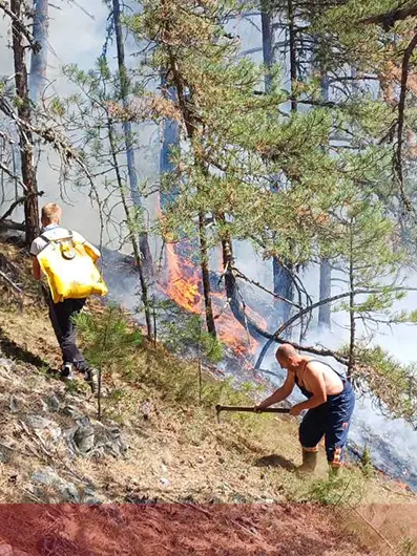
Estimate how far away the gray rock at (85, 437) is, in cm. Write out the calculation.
Edges: (84, 417), (84, 454)
Physical size ~ 31.2 cm
Apparent size = 454 - 417 = 37 px
Focal length ~ 600 px
Distance = focal length * physical size / apparent size = 600 * 31.2 / 37 = 505.9 cm
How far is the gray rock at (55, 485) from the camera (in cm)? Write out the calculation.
Edges: (34, 471), (80, 502)
Physical size ~ 38.0 cm
Apparent size = sqrt((80 - 34)**2 + (502 - 471)**2) = 55 px
Distance = focal length * physical size / apparent size = 600 * 38.0 / 55 = 414.5 cm
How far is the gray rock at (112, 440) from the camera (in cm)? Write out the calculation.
Edges: (115, 426), (115, 457)
Physical size ~ 26.8 cm
Apparent size = 457 - 426 = 31 px
Distance = focal length * physical size / apparent size = 600 * 26.8 / 31 = 518.7 cm
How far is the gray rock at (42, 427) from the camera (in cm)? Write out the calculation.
Edges: (24, 416), (61, 440)
Physical size ~ 35.7 cm
Apparent size = sqrt((61 - 24)**2 + (440 - 416)**2) = 44 px
Distance = focal length * physical size / apparent size = 600 * 35.7 / 44 = 486.8 cm
